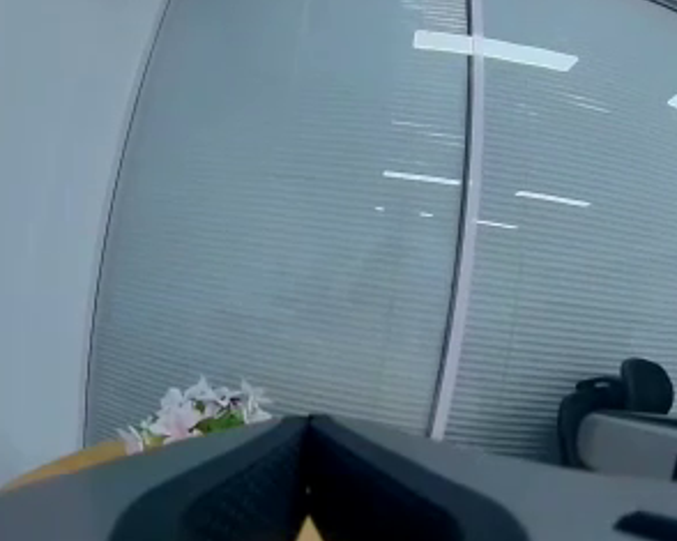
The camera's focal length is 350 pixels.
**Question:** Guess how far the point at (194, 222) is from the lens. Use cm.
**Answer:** 91.0 centimeters.

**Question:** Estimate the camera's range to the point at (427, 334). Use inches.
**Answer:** 35.4 inches.

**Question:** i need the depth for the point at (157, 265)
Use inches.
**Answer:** 35.8 inches.

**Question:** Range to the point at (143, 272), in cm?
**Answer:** 90.9 centimeters.

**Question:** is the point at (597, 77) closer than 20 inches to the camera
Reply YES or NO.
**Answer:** NO.

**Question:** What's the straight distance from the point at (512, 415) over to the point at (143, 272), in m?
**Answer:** 1.109 meters.

